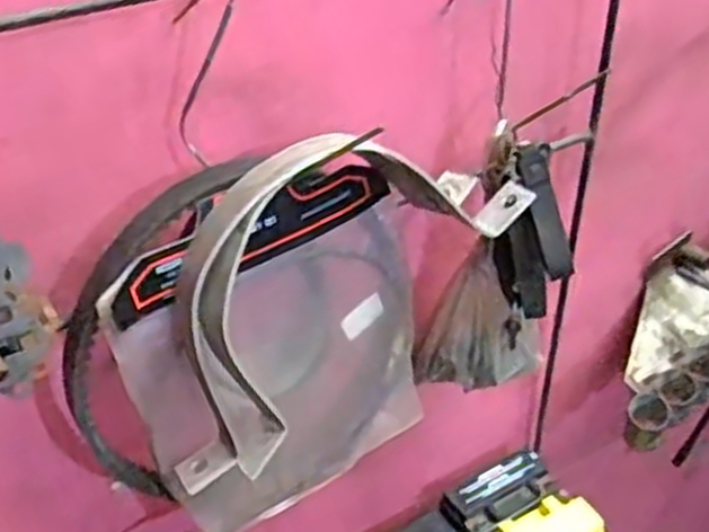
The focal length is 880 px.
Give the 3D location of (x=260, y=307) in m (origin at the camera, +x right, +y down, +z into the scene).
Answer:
(-0.062, 0.028, 0.589)

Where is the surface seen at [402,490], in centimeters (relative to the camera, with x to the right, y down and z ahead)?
(5.1, 23.9, 93.0)

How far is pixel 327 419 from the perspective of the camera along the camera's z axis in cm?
66.4

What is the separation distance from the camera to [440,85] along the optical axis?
2.197ft

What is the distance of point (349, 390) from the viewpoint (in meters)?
0.665

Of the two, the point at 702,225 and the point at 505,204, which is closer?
the point at 505,204

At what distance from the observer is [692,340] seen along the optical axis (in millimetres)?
906

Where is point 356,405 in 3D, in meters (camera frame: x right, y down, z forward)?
(0.002, 0.107, 0.674)

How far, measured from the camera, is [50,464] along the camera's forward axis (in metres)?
0.661

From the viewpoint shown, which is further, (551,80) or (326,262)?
(551,80)

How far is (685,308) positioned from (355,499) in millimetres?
400

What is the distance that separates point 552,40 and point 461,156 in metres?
0.129

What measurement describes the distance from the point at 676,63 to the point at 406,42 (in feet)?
1.076

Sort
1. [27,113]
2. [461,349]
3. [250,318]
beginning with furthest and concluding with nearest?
[461,349] > [250,318] > [27,113]

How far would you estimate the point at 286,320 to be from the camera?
60.8 centimetres

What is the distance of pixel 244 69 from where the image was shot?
1.915ft

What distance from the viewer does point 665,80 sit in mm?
835

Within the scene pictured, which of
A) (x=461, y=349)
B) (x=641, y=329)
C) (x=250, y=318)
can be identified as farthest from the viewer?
(x=641, y=329)

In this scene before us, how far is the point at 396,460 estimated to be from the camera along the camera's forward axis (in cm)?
91.2

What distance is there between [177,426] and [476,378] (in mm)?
264

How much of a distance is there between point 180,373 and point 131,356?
37mm

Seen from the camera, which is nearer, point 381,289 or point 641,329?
point 381,289

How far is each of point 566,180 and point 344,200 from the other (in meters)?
0.280
